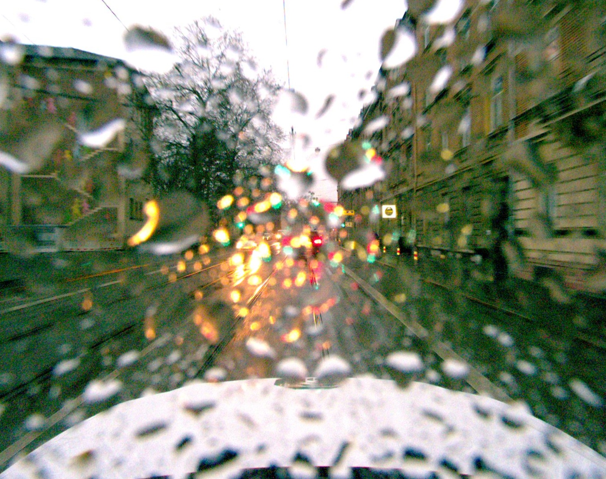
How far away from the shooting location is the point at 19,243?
79.2ft

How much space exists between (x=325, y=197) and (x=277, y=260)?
952 inches

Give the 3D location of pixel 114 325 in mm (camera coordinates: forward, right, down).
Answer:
(6553, -3166, 1414)

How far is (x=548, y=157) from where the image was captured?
11017 mm

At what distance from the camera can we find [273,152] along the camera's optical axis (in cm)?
2954

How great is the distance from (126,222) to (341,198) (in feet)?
78.7

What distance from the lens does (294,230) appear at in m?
23.2

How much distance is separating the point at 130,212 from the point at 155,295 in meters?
24.8

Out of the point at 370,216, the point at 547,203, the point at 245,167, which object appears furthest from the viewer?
the point at 370,216

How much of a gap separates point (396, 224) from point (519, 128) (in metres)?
17.0

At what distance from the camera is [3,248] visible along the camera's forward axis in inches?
935

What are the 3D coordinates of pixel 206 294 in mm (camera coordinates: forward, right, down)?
(9486, -2361, 1323)

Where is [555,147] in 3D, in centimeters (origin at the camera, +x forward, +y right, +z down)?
(1065, 693, -250)

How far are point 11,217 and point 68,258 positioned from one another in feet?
13.1

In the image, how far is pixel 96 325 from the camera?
249 inches

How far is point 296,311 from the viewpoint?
766 centimetres

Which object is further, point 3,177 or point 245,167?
point 245,167

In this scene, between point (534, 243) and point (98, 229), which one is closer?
point (534, 243)

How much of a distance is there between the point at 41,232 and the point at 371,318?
25.2 m

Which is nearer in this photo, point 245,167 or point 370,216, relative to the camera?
point 245,167

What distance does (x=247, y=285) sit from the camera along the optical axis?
11.3 meters

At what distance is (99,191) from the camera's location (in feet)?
93.7

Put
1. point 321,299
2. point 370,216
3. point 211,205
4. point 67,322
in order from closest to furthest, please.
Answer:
point 67,322 → point 321,299 → point 370,216 → point 211,205
